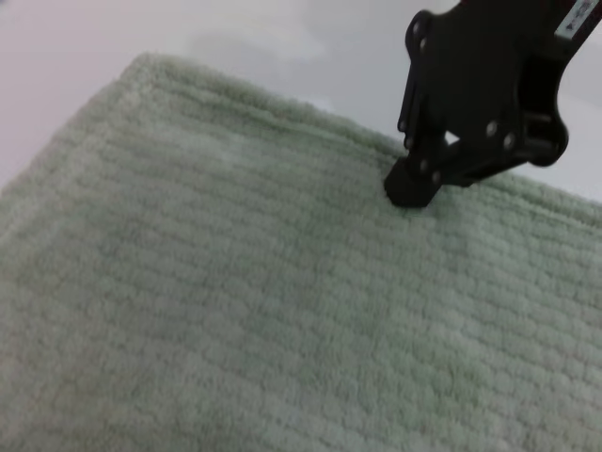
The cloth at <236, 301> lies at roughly 23 centimeters from the camera.
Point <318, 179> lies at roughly 28 centimeters from the camera.
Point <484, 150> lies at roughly 21 centimeters from the camera.
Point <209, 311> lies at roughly 23 centimeters from the camera.
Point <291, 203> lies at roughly 27 centimeters from the camera.
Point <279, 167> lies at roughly 28 centimeters from the camera.
